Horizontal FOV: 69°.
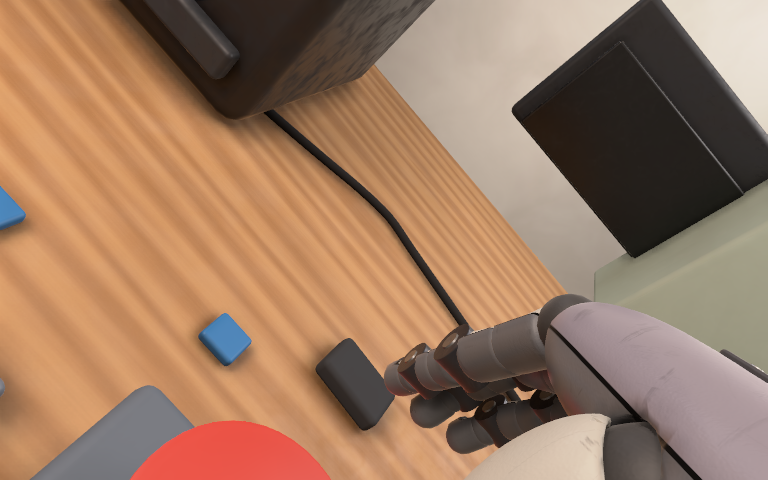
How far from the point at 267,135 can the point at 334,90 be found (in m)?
0.318

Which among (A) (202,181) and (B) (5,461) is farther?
(A) (202,181)

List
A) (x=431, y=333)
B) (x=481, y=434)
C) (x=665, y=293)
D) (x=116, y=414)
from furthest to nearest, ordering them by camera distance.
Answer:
(x=665, y=293) > (x=431, y=333) > (x=116, y=414) > (x=481, y=434)

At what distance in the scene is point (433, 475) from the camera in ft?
2.371

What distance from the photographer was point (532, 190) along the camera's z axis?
8.133 feet

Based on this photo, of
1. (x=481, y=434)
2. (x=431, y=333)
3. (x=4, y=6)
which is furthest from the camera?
(x=431, y=333)

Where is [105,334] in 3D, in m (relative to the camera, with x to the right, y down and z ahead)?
(-0.258, 0.088, 0.518)

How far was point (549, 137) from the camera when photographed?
1.557 metres

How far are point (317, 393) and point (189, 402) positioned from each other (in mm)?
165

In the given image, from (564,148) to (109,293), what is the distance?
1.306 meters

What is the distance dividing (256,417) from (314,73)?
1.810 ft

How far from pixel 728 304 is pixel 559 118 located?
2.064 ft

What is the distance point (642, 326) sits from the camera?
94mm

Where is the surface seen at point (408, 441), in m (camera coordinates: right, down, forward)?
(0.032, 0.261, 0.725)

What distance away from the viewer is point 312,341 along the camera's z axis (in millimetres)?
704

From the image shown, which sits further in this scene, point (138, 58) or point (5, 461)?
point (138, 58)

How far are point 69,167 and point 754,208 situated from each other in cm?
144.9

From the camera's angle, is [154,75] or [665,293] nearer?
[154,75]

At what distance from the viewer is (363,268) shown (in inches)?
34.42

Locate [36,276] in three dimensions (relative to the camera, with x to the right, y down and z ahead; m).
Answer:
(-0.313, 0.033, 0.503)

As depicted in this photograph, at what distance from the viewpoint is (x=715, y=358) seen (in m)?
0.082

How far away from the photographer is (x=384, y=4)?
0.858 metres

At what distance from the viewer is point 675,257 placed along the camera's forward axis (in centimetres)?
143.8
